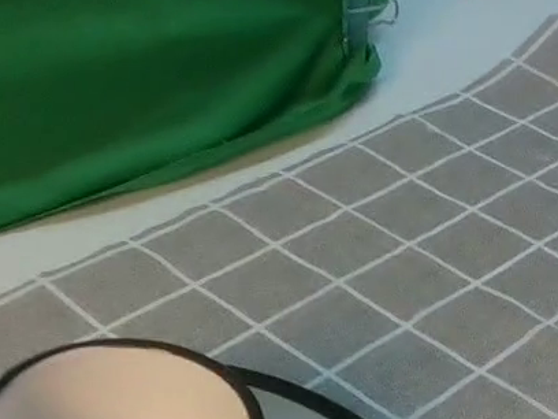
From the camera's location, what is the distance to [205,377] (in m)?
0.35

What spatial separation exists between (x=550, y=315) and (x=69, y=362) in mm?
247

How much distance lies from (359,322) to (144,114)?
15.1cm

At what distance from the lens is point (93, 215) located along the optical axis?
0.57 meters

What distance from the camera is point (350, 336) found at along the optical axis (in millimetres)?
502

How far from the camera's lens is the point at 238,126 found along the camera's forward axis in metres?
0.62

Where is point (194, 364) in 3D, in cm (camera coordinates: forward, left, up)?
(35.0, 2.4, -4.4)

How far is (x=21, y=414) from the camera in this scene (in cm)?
33.4

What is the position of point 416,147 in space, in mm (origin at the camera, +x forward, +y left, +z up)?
(641, -72, 33)

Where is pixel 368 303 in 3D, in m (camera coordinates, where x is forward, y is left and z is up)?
(0.523, -0.038, -0.040)

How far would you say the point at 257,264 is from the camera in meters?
0.54

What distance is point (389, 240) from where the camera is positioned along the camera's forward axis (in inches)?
22.23

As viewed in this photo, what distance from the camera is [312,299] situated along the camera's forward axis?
522 millimetres

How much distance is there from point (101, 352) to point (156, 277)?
0.581 ft

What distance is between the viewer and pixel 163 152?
23.36 inches
